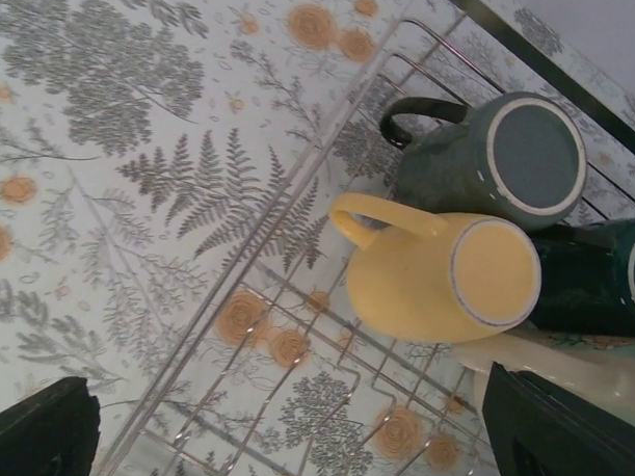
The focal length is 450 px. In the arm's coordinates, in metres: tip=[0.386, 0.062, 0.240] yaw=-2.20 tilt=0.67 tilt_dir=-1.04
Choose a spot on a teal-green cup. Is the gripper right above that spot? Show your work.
Teal-green cup: at (629, 278)
Where the gripper would land: (207, 340)
Offset right in the image ≈ 0.241 m
Offset up in the image ≈ 0.039 m
Image right, in the arm's axes = (cos(yaw), sin(yaw)) = (cos(-2.20), sin(-2.20)) = (-0.589, -0.808)
Image up, in the arm's axes = (-sin(yaw), cos(yaw)) = (0.808, -0.589)
Move = offset right × image right + offset up × image up = 0.241 × (-0.589, -0.808) + 0.039 × (0.808, -0.589) = (-0.110, -0.218) m
New position = tip + move = (0.386, 0.062) + (-0.110, -0.218) = (0.276, -0.156) m
Length of the move = √((-0.110)² + (-0.218)²) = 0.244 m
Lined up (within 0.02 m)? 0.244 ≥ 0.02, so no
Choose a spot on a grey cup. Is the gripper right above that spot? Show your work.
Grey cup: at (494, 159)
Where the gripper would land: (207, 340)
Offset right in the image ≈ 0.147 m
Offset up in the image ≈ 0.104 m
Image right, in the arm's axes = (cos(yaw), sin(yaw)) = (cos(-2.20), sin(-2.20)) = (-0.589, -0.808)
Image up, in the arm's axes = (-sin(yaw), cos(yaw)) = (0.808, -0.589)
Move = offset right × image right + offset up × image up = 0.147 × (-0.589, -0.808) + 0.104 × (0.808, -0.589) = (-0.003, -0.180) m
New position = tip + move = (0.386, 0.062) + (-0.003, -0.180) = (0.383, -0.118) m
Length of the move = √((-0.003)² + (-0.180)²) = 0.180 m
Lined up (within 0.02 m)? 0.180 ≥ 0.02, so no
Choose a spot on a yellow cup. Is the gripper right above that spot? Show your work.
Yellow cup: at (437, 278)
Where the gripper would land: (207, 340)
Offset right in the image ≈ 0.102 m
Offset up in the image ≈ 0.036 m
Image right, in the arm's axes = (cos(yaw), sin(yaw)) = (cos(-2.20), sin(-2.20)) = (-0.589, -0.808)
Image up, in the arm's axes = (-sin(yaw), cos(yaw)) = (0.808, -0.589)
Move = offset right × image right + offset up × image up = 0.102 × (-0.589, -0.808) + 0.036 × (0.808, -0.589) = (-0.031, -0.104) m
New position = tip + move = (0.386, 0.062) + (-0.031, -0.104) = (0.355, -0.042) m
Length of the move = √((-0.031)² + (-0.104)²) = 0.109 m
Lined up (within 0.02 m)? 0.109 ≥ 0.02, so no
